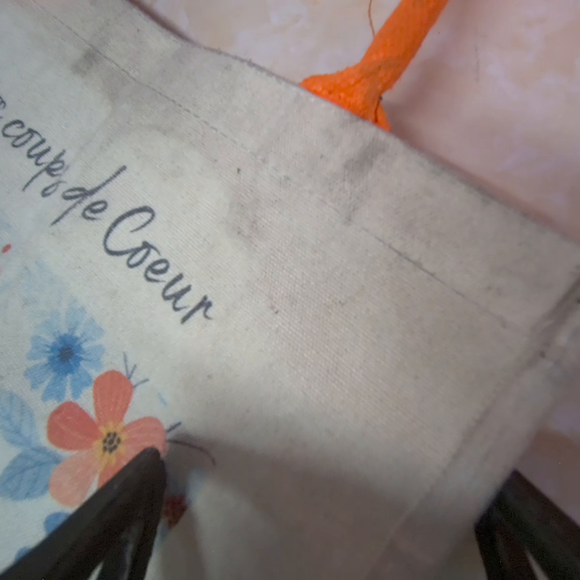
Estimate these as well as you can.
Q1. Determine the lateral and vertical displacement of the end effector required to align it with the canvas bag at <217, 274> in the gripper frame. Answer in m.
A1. left 0.031 meters; up 0.043 meters

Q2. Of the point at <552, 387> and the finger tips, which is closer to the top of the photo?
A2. the point at <552, 387>

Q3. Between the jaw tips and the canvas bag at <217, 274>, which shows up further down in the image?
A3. the jaw tips

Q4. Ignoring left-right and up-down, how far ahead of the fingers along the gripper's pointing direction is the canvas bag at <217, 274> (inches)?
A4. 1.2 inches

